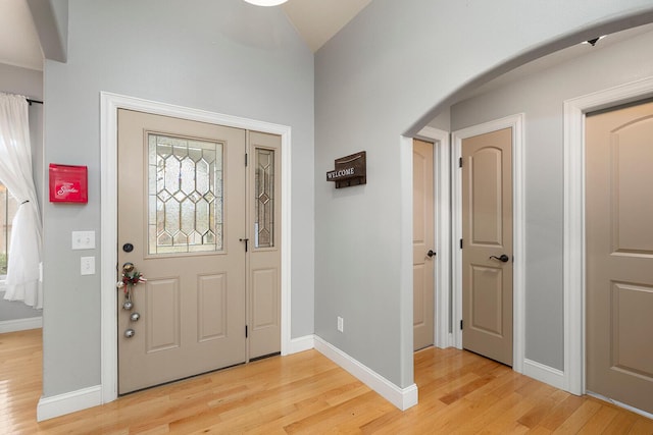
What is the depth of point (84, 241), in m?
2.078
